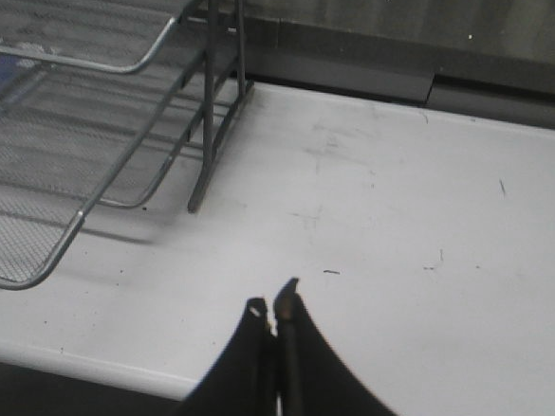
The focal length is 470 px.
the point at (138, 244) range from camera - 44 cm.
the point at (442, 48) z-depth - 62 cm.
camera depth of the point at (13, 190) - 48 cm.
est. distance the point at (92, 117) to the point at (402, 180) - 38 cm.
depth order the point at (178, 23) vs the point at (92, 117) - farther - The point at (92, 117).
more remote of the point at (527, 356) and the point at (402, 180) - The point at (402, 180).
est. distance the point at (138, 244) to the point at (13, 190) - 15 cm.
